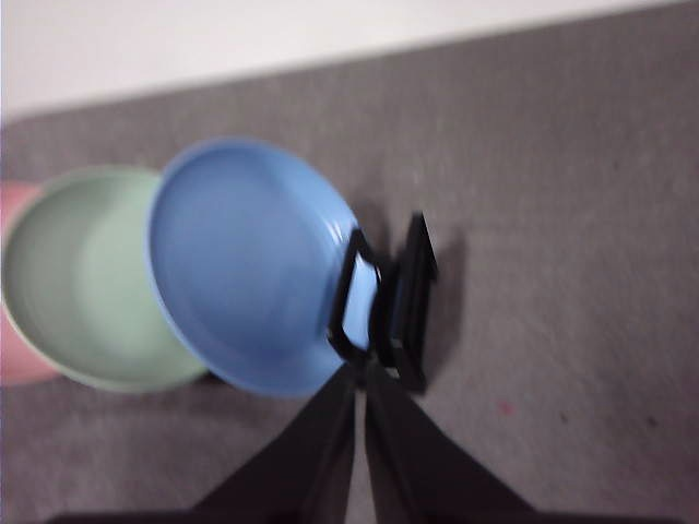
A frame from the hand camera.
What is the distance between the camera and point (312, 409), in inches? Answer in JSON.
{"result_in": 3.7}
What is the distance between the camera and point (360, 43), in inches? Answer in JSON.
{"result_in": 27.8}
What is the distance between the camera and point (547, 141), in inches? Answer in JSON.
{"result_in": 19.5}
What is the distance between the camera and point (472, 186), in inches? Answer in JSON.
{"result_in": 19.2}
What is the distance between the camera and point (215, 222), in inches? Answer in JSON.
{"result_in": 14.1}
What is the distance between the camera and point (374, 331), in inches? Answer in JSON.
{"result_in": 15.0}
